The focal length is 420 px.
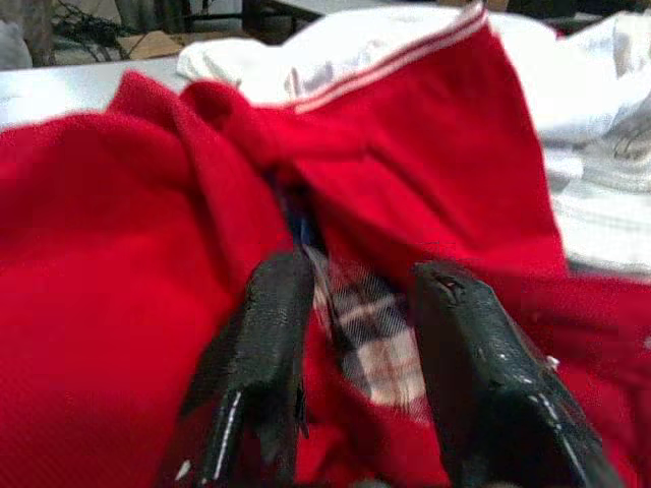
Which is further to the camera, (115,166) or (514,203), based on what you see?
(514,203)

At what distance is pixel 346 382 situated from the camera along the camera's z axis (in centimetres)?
12.1

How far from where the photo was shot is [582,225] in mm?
232

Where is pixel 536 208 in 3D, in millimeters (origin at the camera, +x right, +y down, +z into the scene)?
(109, -18, 217)

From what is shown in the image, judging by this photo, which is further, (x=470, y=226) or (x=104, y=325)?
(x=470, y=226)

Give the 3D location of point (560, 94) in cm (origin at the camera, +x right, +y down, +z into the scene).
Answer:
(13.9, -8.9, 24.6)

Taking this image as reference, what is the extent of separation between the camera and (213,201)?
12.3cm

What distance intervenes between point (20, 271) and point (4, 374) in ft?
0.093

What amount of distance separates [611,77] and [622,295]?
21.6 cm

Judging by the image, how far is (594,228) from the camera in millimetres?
231

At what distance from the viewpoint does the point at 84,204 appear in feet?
0.357

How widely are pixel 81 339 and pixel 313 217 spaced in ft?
0.254

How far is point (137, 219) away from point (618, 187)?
271 mm

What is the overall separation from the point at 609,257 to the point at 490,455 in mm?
198

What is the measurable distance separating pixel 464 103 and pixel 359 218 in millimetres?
120

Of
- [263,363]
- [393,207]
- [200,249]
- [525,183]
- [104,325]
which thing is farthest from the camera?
[525,183]

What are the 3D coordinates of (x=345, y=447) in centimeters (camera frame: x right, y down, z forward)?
(0.5, 5.6, 11.3)

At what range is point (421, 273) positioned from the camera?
8.6cm

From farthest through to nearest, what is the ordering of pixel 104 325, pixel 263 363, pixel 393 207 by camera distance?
pixel 393 207, pixel 104 325, pixel 263 363

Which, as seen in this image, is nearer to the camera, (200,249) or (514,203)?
(200,249)

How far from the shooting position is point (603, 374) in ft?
0.355

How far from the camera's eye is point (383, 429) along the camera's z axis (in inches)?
4.23

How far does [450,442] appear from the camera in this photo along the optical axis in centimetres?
7.0
